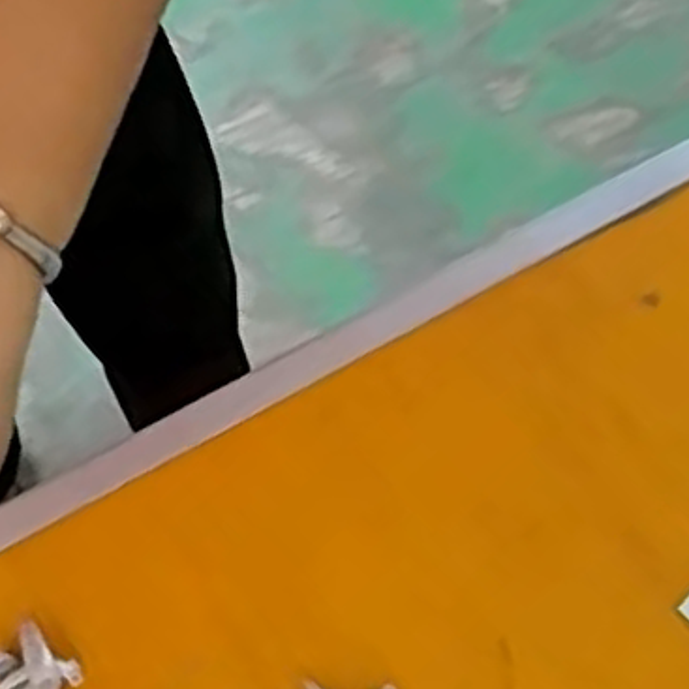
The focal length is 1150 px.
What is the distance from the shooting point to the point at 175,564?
251mm

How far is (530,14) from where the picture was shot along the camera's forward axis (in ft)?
3.939

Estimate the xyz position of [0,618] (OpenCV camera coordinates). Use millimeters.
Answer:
(-74, 59, 243)

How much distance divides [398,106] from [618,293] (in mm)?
912

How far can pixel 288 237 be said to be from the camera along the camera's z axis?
1.081m

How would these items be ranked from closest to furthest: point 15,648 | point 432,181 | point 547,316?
point 15,648, point 547,316, point 432,181

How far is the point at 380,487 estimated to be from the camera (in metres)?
0.260

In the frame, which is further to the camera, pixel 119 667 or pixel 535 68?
pixel 535 68

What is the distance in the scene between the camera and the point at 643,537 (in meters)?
0.251

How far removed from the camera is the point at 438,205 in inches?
43.26

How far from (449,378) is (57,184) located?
0.100m

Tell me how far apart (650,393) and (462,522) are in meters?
0.051

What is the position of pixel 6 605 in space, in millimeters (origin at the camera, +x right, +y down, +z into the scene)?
(-73, 56, 244)

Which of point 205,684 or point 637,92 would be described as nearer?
point 205,684

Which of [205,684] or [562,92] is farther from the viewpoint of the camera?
[562,92]

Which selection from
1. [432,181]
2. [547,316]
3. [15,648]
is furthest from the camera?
[432,181]

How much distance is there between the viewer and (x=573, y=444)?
259 millimetres

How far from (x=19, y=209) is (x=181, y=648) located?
0.342 feet

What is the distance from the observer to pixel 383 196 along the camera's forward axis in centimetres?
109.6

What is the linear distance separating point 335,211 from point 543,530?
0.854 metres

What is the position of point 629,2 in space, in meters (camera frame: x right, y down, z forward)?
(0.289, -0.344, 1.209)

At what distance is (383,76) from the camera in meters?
1.162

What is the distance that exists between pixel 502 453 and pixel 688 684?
2.49 inches
